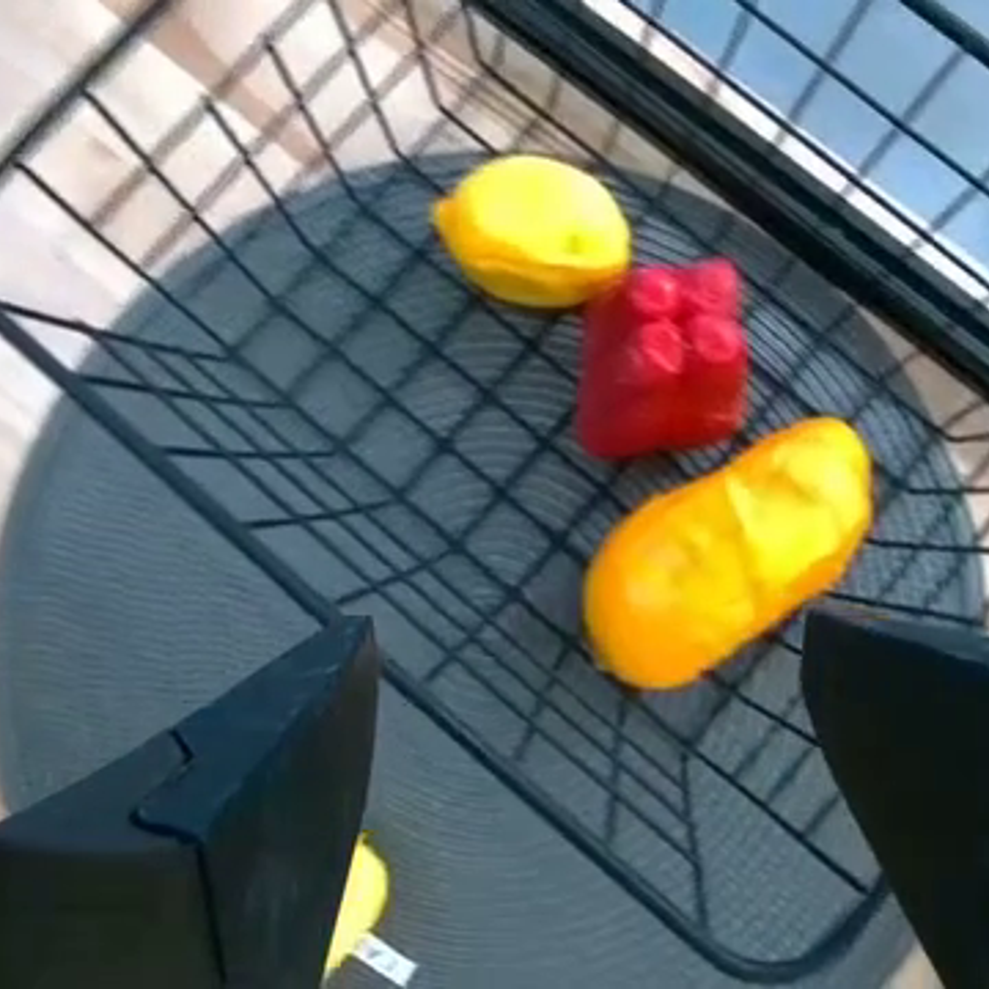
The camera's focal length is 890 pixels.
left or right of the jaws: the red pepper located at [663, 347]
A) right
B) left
A
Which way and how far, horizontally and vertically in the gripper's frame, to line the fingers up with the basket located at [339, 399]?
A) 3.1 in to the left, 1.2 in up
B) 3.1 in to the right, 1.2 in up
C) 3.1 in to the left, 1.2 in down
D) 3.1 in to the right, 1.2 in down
C
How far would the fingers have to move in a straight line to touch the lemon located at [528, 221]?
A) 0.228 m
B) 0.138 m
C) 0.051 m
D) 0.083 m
A
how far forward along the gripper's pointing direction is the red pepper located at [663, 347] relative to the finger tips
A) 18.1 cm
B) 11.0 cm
A
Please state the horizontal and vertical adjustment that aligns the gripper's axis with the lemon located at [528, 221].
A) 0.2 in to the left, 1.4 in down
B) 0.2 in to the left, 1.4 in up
B
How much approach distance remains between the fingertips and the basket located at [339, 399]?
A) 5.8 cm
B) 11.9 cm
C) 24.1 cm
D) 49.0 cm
C
